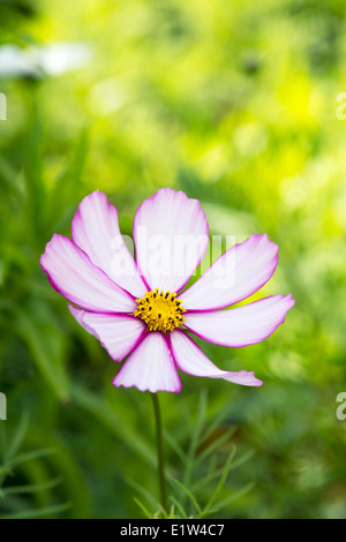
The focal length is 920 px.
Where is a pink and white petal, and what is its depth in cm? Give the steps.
Position in the image: (241, 322)
Opposite edges: (188, 329), (293, 305)
Span in the image = sqrt((293 - 188)**2 + (329 - 305)**2) = 108 px
Real span ~ 2.9 cm
Depth = focal length * real span / span in the image = 920 * 2.9 / 108 = 24.7 cm
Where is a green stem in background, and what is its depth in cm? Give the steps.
Position in the image: (160, 451)
Opposite edges: (155, 393), (166, 512)
Span in the image = sqrt((166 - 155)**2 + (512 - 393)**2) = 120 px
Real span ~ 3.5 cm
Depth = focal length * real span / span in the image = 920 * 3.5 / 120 = 26.8 cm
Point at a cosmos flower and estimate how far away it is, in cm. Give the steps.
Position in the image: (158, 290)
Opposite edges: (47, 243), (271, 331)
Span in the image = sqrt((271 - 47)**2 + (331 - 243)**2) = 241 px
Real span ~ 6.7 cm
Depth = focal length * real span / span in the image = 920 * 6.7 / 241 = 25.6 cm
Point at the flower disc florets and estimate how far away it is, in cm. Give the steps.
Position in the image: (160, 310)
Opposite edges: (136, 302), (183, 318)
Span in the image = sqrt((183 - 136)**2 + (318 - 302)**2) = 50 px
Real span ~ 1.4 cm
Depth = focal length * real span / span in the image = 920 * 1.4 / 50 = 25.8 cm
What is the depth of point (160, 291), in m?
0.27
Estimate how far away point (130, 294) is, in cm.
26.6
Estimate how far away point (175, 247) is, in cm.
26.8
